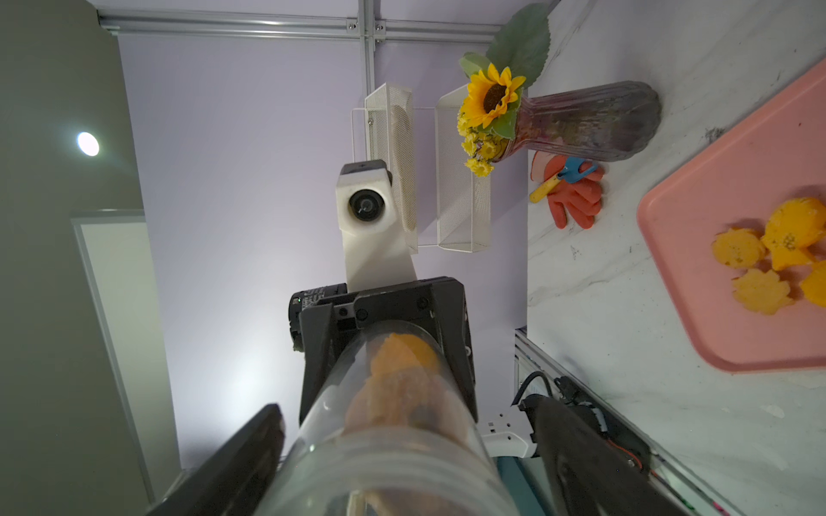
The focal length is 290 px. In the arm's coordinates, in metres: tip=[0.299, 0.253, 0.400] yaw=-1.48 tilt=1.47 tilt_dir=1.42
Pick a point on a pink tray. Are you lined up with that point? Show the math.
Pink tray: at (727, 337)
Going straight down, the gripper lands at: (409, 416)
Error right in the picture ≈ -0.181 m, ignoring height (the point only appears right of the landing spot because of the viewpoint)
Error up in the picture ≈ -0.089 m, ignoring height (the point only appears above the landing spot because of the viewpoint)
Picture right, in the arm's axes = (cos(yaw), sin(yaw)) = (cos(-1.48), sin(-1.48)) = (0.091, -0.996)
Picture up, in the arm's axes = (-sin(yaw), cos(yaw)) = (0.996, 0.091)
Move = error right · picture right + error up · picture up = -0.181 · (0.091, -0.996) + (-0.089) · (0.996, 0.091) = (-0.105, 0.172) m
Goal = tip + move = (0.299, 0.253) + (-0.105, 0.172) = (0.194, 0.425) m
Length of the move = √((-0.105)² + 0.172²) = 0.202 m
Lined up (within 0.02 m)? 0.202 ≥ 0.02, so no
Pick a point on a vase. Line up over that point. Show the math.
Vase: at (600, 122)
Going straight down, the gripper lands at: (409, 416)
Error right in the picture ≈ -0.308 m, ignoring height (the point only appears right of the landing spot because of the viewpoint)
Error up in the picture ≈ 0.146 m
Picture right, in the arm's axes = (cos(yaw), sin(yaw)) = (cos(-1.48), sin(-1.48)) = (0.091, -0.996)
Picture up, in the arm's axes = (-sin(yaw), cos(yaw)) = (0.996, 0.091)
Move = error right · picture right + error up · picture up = -0.308 · (0.091, -0.996) + 0.146 · (0.996, 0.091) = (0.117, 0.320) m
Goal = tip + move = (0.299, 0.253) + (0.117, 0.320) = (0.416, 0.573) m
Length of the move = √(0.117² + 0.320²) = 0.341 m
Lined up before moving (within 0.02 m)? 0.341 ≥ 0.02, so no
